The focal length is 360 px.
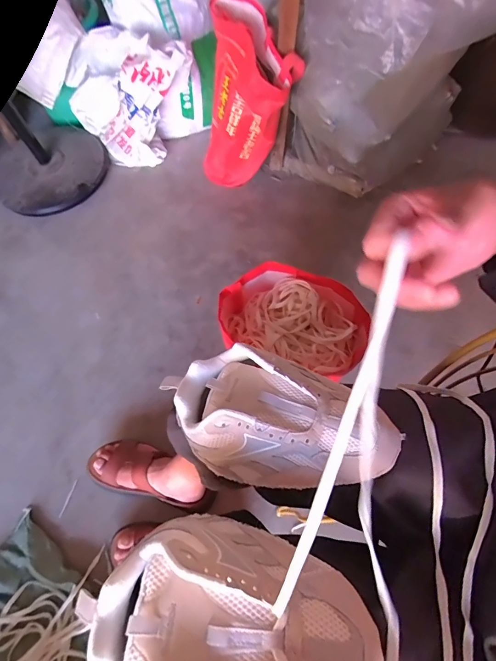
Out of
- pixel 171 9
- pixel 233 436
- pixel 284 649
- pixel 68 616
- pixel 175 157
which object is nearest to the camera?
pixel 284 649

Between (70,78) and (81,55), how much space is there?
76 millimetres

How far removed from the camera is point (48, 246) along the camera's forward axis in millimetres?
1085

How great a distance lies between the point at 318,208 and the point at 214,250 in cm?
38.1

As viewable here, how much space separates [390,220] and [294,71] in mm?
913

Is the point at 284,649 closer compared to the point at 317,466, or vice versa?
the point at 284,649

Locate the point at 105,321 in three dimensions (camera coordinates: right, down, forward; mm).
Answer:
(-378, -24, 956)

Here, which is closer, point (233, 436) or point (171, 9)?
point (233, 436)

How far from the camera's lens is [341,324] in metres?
0.690

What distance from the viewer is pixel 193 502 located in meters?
0.719

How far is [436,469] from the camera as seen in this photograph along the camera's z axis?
36.2cm

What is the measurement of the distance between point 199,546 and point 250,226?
989 mm

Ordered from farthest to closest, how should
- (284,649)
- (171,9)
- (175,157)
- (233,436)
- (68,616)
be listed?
(175,157), (171,9), (68,616), (233,436), (284,649)

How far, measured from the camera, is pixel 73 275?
106.0 cm

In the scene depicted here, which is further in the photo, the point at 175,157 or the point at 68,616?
the point at 175,157

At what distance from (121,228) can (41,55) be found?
0.509 m

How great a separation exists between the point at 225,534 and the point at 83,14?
1428 millimetres

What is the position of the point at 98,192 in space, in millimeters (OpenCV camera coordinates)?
(-492, -455, 1186)

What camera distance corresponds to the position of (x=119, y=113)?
3.808 feet

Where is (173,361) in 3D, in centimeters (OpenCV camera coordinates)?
(-18.9, 7.7, 90.9)

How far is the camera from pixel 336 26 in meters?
0.831

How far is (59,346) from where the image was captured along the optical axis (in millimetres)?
941

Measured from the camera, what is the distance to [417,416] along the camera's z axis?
1.296 ft
